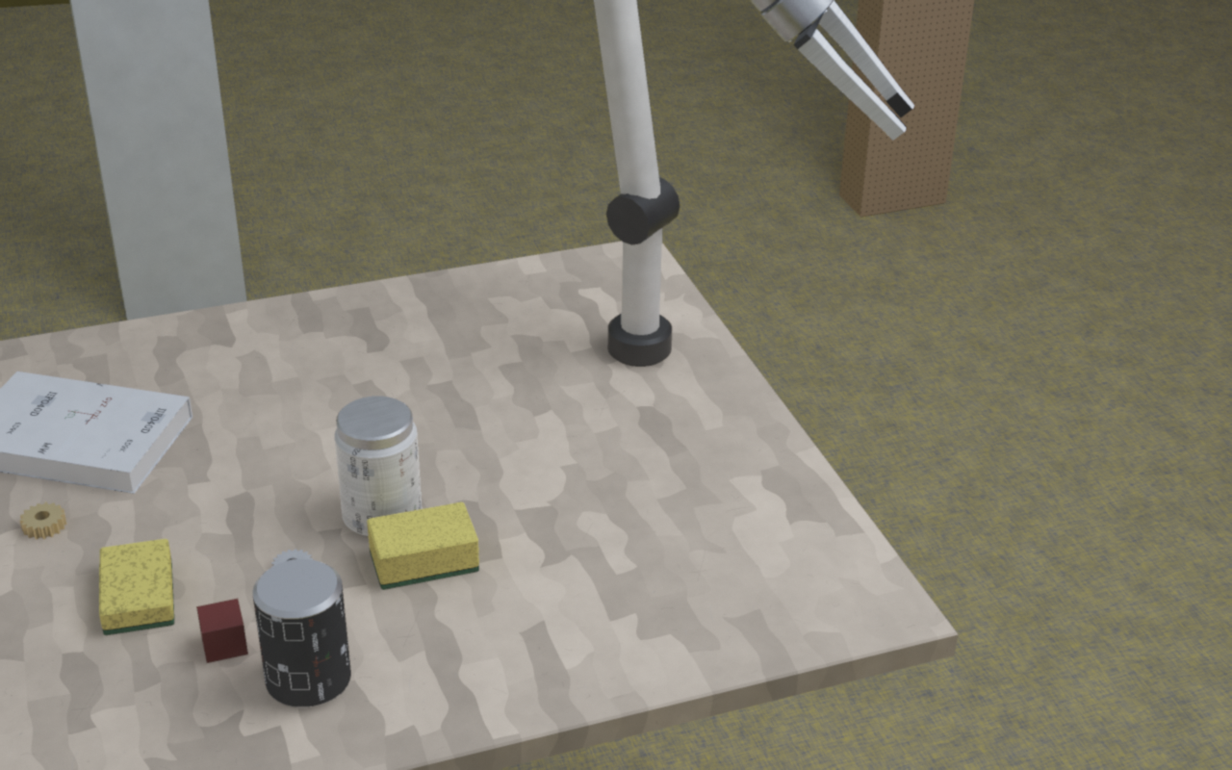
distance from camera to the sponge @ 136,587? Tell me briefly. 1.52 meters.
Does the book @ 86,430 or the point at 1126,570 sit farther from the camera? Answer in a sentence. The point at 1126,570 sits farther back.
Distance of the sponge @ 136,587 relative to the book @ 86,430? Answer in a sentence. The distance is about 0.26 meters.
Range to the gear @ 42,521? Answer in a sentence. It's about 1.61 meters away.
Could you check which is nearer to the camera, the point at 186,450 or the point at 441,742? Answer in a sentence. The point at 441,742 is closer to the camera.
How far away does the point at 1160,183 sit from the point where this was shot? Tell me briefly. 3.86 meters.
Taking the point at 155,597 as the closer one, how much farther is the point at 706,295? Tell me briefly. 1.91 meters, approximately.
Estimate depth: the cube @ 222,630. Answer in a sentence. I'd estimate 1.46 meters.
